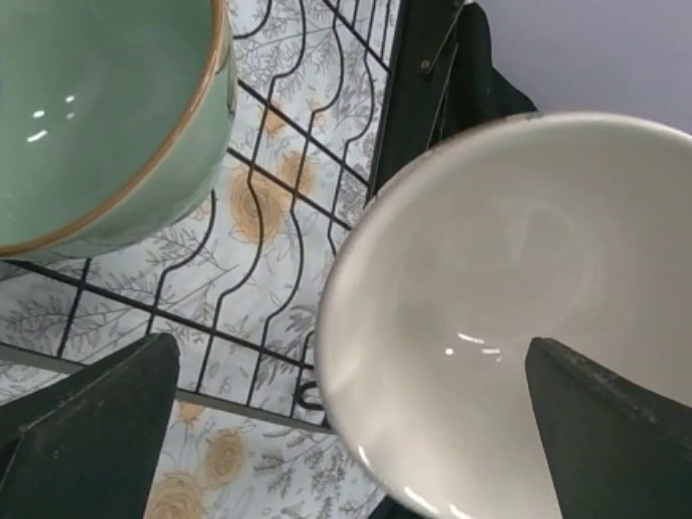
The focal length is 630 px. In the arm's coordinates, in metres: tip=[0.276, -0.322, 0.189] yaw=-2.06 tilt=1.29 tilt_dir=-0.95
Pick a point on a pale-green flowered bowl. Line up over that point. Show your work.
Pale-green flowered bowl: at (102, 144)
Going straight down, the gripper lands at: (330, 352)
Gap right in the picture ≈ -0.001 m
Gap up in the picture ≈ 0.074 m
Picture right, in the arm's axes = (cos(yaw), sin(yaw)) = (cos(-2.06), sin(-2.06)) = (-0.470, -0.883)
Picture up, in the arm's axes = (-sin(yaw), cos(yaw)) = (0.883, -0.470)
Move = gap right × picture right + gap up × picture up = -0.001 × (-0.470, -0.883) + 0.074 × (0.883, -0.470) = (0.066, -0.034) m
Target = tip + move = (0.276, -0.322) + (0.066, -0.034) = (0.342, -0.356) m
Distance to move = √(0.066² + (-0.034)²) = 0.074 m
Lined up to begin with (within 0.02 m)? 0.074 ≥ 0.02, so no
